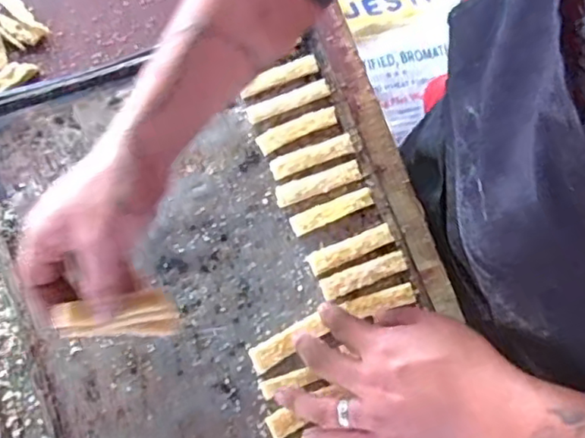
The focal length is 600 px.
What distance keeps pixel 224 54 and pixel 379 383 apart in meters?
0.246

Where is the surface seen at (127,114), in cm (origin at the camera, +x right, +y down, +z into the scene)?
(-11.0, -7.0, 40.1)

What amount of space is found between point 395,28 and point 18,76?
989 mm

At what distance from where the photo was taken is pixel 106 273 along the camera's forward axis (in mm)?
396

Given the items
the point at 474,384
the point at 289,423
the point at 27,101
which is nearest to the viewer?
the point at 474,384

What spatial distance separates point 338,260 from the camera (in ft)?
1.679

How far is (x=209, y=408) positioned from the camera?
0.496 meters

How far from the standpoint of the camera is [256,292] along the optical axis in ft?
1.698

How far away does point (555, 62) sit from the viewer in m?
0.206

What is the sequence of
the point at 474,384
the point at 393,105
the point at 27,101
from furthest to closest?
1. the point at 393,105
2. the point at 27,101
3. the point at 474,384

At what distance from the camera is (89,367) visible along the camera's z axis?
1.626ft

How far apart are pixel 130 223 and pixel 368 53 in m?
1.072

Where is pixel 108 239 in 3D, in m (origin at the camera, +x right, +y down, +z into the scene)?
(-0.118, 0.013, 0.385)

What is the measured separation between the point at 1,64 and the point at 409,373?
1.573 ft

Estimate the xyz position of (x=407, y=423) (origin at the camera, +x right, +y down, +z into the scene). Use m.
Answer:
(0.077, 0.138, 0.403)

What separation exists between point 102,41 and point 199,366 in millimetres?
333

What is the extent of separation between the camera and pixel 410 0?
139.8cm

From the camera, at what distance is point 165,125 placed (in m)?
0.406

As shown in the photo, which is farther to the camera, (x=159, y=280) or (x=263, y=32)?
(x=159, y=280)

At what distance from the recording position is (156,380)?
0.499m

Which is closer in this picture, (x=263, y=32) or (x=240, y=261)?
(x=263, y=32)

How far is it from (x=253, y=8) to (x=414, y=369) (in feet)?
0.862
